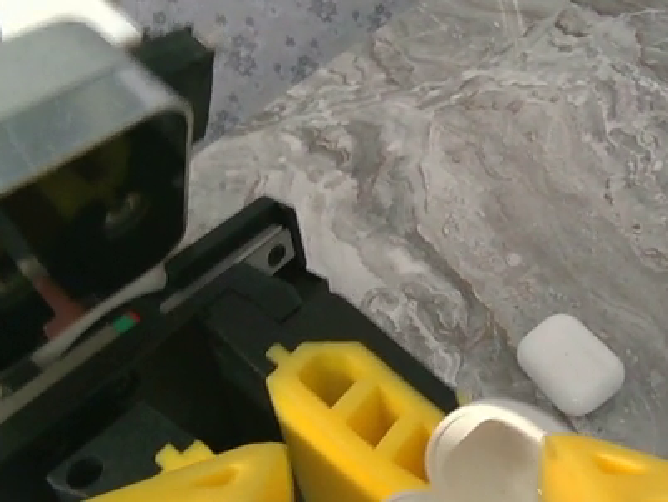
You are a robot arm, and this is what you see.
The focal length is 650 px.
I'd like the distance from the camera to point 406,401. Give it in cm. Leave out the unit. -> 13
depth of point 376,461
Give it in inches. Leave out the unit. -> 5
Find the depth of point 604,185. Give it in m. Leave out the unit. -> 0.45
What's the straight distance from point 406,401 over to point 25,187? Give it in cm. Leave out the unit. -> 8
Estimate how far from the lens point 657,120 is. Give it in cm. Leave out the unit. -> 47
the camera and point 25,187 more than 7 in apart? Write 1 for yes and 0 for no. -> 0
